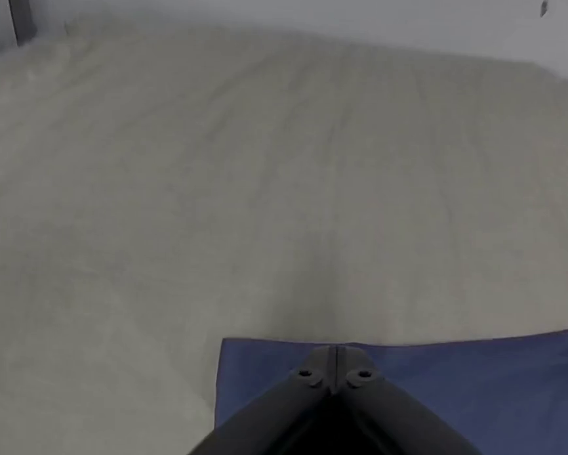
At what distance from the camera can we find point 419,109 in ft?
1.77

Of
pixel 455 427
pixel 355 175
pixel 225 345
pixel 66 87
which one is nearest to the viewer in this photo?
pixel 455 427

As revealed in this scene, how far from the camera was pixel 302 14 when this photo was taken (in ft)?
2.81

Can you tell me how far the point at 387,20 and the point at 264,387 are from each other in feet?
2.96

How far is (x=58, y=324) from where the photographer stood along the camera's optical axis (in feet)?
0.90

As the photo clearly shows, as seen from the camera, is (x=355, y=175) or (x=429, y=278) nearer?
(x=429, y=278)

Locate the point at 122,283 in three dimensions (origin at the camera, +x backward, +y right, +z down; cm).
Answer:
(-30.7, -14.1, 5.0)

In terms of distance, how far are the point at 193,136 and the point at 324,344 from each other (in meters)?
0.32

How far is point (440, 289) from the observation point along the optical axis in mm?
304

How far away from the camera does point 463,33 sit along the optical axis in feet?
2.61

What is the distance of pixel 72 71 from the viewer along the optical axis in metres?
0.64

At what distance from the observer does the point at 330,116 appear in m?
0.51

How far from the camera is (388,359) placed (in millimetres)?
259

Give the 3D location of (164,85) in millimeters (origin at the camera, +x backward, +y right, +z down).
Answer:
(-579, -206, -232)

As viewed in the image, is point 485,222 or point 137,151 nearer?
point 485,222

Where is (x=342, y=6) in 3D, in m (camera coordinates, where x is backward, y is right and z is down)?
(-0.825, 0.135, -0.560)

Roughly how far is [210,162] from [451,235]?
278mm

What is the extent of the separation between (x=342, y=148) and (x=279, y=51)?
379 mm

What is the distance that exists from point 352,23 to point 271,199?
706 mm

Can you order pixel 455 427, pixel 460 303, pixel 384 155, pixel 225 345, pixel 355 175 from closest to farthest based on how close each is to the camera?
pixel 455 427
pixel 225 345
pixel 460 303
pixel 355 175
pixel 384 155

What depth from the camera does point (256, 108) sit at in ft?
1.71

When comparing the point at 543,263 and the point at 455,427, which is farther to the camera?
the point at 543,263

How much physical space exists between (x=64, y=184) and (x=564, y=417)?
0.54 m
